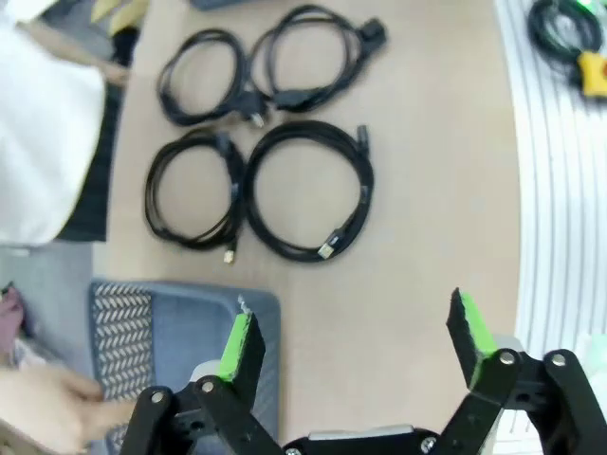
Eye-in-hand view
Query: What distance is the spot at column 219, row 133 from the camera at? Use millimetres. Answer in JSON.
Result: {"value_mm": 419}
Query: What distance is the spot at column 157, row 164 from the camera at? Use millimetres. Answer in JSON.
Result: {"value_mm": 472}
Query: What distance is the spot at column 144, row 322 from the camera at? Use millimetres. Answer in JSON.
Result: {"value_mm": 451}
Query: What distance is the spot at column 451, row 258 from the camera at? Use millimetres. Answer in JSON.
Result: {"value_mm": 358}
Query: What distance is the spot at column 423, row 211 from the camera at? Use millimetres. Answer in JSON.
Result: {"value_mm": 370}
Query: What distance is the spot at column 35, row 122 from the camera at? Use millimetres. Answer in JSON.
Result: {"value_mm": 400}
